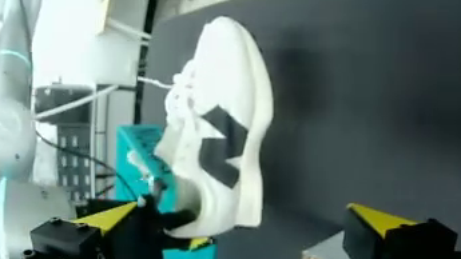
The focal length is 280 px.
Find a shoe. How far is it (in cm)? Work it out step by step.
Location: (219, 102)
Endpoints: (167, 123), (264, 134)
Size in pixels = sqrt((264 - 167)^2 + (134 - 123)^2) = 98 px
True size: about 11.8 cm
Depth = focal length * true size / size in pixels = 280 * 11.8 / 98 = 33.7 cm
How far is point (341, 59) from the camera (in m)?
0.40
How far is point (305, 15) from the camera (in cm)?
45.5
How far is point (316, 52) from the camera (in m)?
0.44
